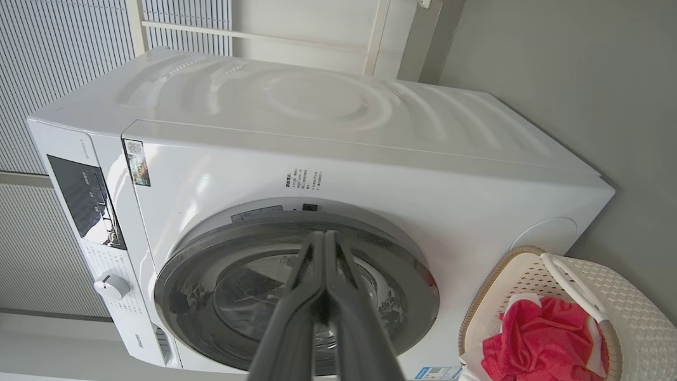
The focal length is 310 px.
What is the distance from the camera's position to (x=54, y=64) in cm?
116.1

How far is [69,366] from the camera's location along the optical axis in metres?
1.595

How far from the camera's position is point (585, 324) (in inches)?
17.26

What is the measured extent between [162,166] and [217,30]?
1.005 meters

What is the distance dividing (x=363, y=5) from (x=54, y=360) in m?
2.461

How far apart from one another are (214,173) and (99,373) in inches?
80.17

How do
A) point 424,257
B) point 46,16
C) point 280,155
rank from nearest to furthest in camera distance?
point 280,155 → point 424,257 → point 46,16

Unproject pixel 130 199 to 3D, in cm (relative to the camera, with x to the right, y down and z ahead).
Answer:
(-28.8, 1.2, 41.1)

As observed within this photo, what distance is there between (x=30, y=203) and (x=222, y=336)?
5.121 feet

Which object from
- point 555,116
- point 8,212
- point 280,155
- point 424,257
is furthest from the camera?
point 8,212

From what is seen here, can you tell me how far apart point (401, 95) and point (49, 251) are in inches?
78.99

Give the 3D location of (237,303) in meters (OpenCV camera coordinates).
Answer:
(-0.186, 0.207, 0.548)

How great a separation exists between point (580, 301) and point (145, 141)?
54.1 cm

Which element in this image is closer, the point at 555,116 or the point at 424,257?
the point at 424,257

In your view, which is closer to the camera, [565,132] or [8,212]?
[565,132]

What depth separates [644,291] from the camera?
0.415 m

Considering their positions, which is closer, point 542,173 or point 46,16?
point 542,173

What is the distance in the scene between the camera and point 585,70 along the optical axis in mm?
560

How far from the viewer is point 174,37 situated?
118.3 cm

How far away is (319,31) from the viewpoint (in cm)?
121.5

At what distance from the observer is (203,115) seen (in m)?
0.443

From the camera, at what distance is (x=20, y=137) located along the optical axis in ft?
4.033

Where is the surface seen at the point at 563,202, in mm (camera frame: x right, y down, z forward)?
(318, 17, 461)
